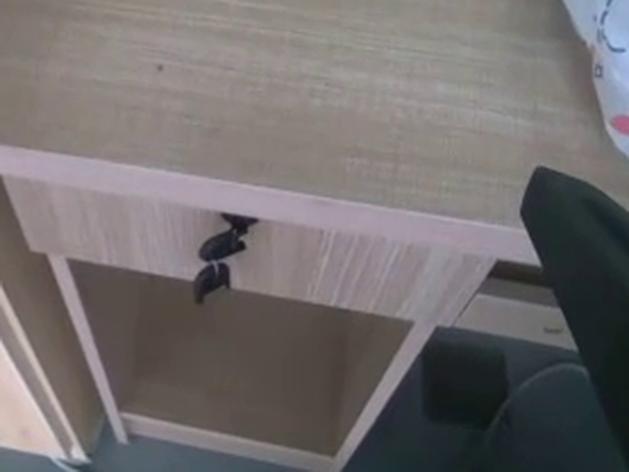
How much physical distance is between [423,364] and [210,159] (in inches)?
31.67

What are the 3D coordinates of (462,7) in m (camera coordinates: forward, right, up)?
(0.467, 0.085, 0.136)

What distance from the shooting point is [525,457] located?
3.533ft

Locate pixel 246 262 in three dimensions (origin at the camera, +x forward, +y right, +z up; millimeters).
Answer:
(470, -44, -17)

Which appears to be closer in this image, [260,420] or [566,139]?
[566,139]

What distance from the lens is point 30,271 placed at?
57.6cm

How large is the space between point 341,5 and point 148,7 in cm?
11.6

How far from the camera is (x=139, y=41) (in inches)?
16.42

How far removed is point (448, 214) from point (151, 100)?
166 millimetres

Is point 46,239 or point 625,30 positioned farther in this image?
point 46,239

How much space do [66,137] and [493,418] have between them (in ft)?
2.85

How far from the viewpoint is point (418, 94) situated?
42.6 centimetres

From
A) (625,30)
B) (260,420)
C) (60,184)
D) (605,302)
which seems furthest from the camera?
(260,420)

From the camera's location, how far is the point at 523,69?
0.45 meters

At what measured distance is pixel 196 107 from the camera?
398mm

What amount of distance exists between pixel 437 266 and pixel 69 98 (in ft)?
0.77

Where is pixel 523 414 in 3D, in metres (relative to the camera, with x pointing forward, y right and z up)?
(1.107, 0.281, -0.248)

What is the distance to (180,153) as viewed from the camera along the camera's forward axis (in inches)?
15.03

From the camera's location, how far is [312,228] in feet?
1.32

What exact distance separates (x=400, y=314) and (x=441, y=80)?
16.1cm

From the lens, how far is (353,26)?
1.466 feet

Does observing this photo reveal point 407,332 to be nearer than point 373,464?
Yes

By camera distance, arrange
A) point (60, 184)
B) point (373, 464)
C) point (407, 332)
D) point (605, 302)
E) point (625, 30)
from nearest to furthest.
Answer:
point (605, 302) → point (625, 30) → point (60, 184) → point (407, 332) → point (373, 464)
